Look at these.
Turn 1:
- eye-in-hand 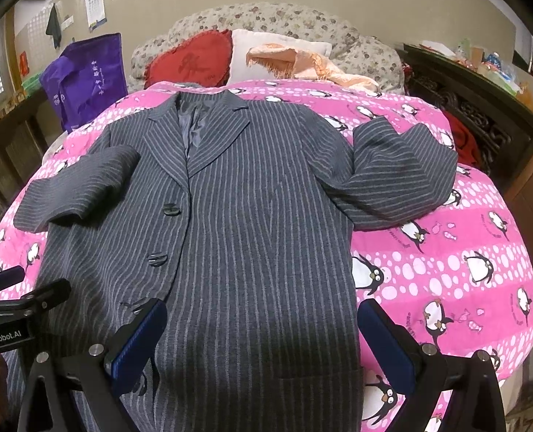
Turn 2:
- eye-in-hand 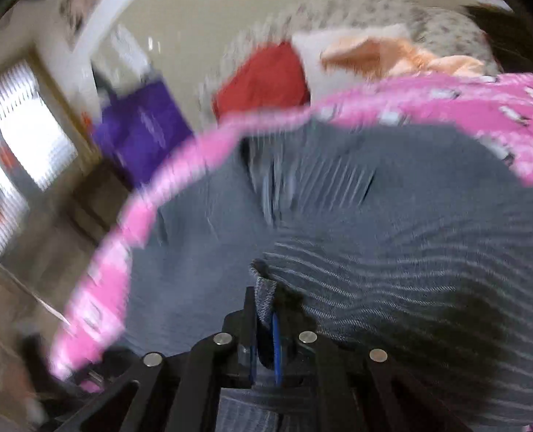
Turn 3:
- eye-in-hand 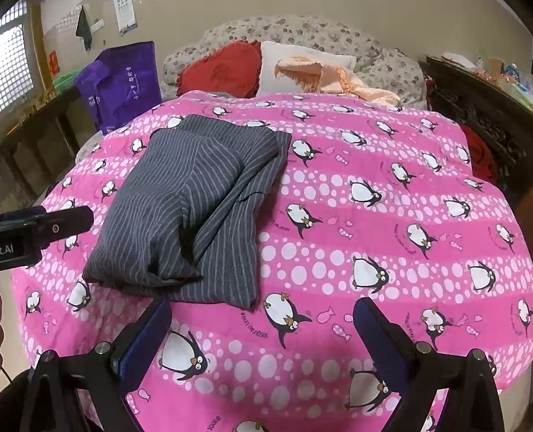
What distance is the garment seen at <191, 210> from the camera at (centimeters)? 24.1 cm
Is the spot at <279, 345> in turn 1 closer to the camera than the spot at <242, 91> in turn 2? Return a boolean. true
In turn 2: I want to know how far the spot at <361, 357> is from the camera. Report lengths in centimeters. 6.5 cm
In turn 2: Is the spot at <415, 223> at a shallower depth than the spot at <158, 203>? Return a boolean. true
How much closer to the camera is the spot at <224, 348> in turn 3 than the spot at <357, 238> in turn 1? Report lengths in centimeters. 6.6 cm
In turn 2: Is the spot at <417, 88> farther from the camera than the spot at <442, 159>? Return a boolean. true
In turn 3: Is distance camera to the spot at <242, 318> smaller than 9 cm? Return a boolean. false
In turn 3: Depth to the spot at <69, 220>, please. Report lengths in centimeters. 10.4 cm
